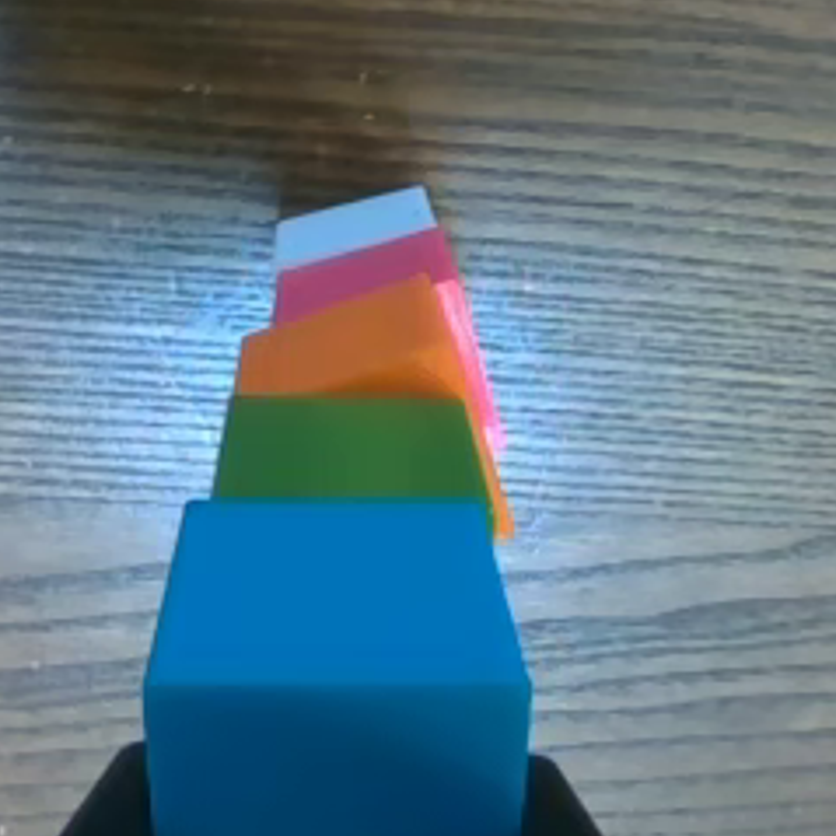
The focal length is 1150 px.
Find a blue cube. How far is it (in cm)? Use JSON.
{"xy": [334, 683], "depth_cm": 7.5}
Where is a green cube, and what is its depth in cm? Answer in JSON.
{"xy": [309, 449], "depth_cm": 10.7}
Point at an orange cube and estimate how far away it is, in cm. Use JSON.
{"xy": [365, 348], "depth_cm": 12.5}
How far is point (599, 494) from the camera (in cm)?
21.6
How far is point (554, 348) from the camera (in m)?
0.204
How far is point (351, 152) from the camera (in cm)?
18.9
